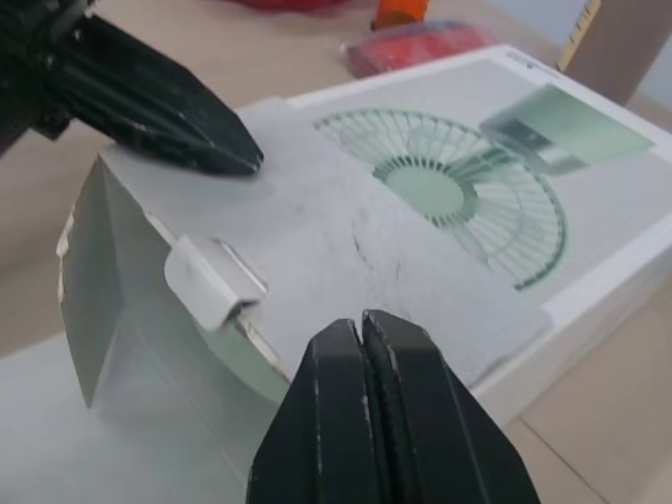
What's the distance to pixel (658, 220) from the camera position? That's 9.2 in.
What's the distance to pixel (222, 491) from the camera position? That's 8.1 in.
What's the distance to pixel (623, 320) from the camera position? That's 12.2 in.
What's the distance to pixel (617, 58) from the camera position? That's 18.4 in.
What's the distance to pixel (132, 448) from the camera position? That's 8.4 in.
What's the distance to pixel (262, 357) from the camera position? That's 5.9 in.
